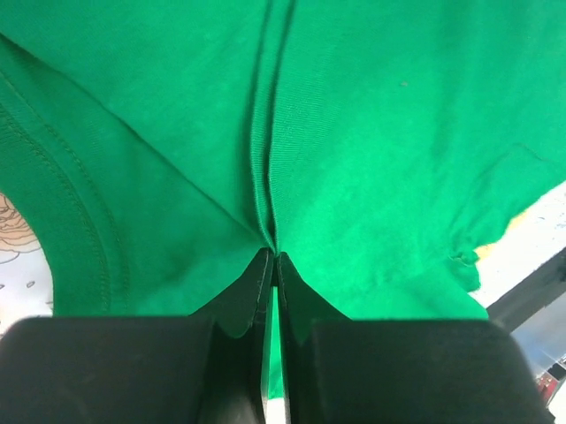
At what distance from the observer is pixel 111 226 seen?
131 millimetres

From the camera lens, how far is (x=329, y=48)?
13.3cm

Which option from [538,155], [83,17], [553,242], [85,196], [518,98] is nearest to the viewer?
[83,17]

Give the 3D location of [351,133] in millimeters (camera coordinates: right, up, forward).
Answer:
(35, 38, 161)

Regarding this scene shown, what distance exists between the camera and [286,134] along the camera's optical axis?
0.467ft

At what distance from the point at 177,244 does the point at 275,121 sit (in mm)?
66

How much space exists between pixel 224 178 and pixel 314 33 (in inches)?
2.53

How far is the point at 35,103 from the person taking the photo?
3.89 inches

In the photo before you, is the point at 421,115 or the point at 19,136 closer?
the point at 19,136

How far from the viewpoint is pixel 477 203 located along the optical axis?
24.2 centimetres

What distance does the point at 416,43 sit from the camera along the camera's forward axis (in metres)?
0.152

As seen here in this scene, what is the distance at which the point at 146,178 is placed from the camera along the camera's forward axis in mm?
128

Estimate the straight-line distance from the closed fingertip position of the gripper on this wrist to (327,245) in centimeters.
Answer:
5.2

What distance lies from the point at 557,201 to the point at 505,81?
190mm

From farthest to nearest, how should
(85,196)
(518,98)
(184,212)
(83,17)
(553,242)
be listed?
(553,242) > (518,98) > (184,212) > (85,196) > (83,17)

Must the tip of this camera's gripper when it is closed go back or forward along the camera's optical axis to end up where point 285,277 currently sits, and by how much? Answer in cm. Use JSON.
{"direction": "back", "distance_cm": 4.2}

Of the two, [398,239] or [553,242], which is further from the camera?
[553,242]

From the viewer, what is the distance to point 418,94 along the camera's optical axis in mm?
169

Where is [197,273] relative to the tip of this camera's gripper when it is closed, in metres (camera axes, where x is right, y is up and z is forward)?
(-0.035, -0.009, 0.010)

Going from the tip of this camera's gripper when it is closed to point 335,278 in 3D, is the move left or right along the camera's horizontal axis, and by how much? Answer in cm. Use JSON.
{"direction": "right", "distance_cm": 3.8}

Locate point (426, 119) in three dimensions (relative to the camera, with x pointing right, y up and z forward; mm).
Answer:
(79, 50, 180)

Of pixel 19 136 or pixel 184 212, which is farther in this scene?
pixel 184 212

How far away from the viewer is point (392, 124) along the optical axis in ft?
0.560

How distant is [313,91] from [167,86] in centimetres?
5.7

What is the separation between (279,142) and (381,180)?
0.234ft

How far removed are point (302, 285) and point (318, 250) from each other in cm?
9.1

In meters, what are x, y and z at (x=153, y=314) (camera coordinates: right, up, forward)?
(-0.056, -0.046, 0.159)
